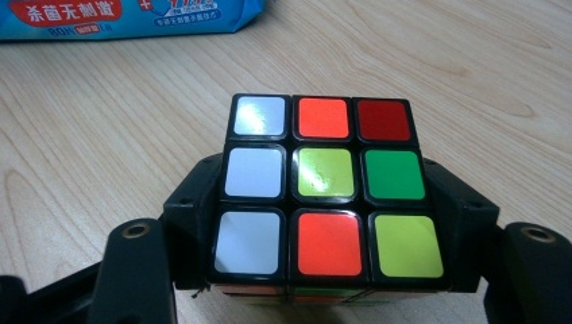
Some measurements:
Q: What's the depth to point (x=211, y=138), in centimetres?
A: It's roughly 15.0 centimetres from the lens.
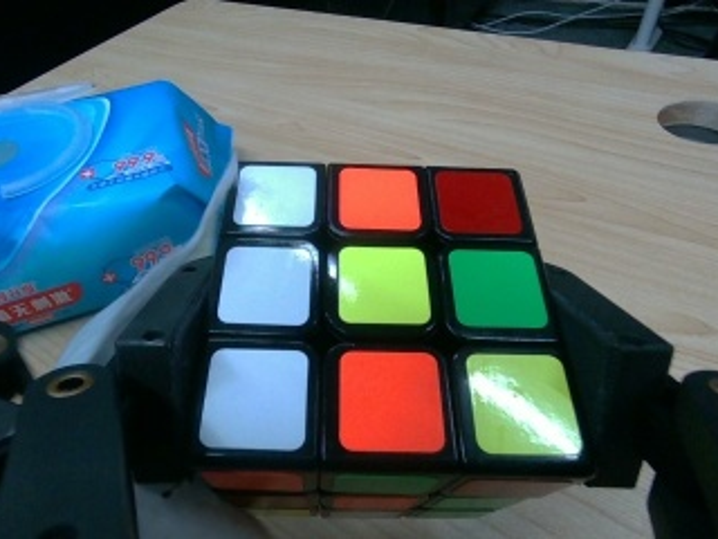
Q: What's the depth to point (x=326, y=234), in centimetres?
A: It's roughly 9.2 centimetres from the lens.
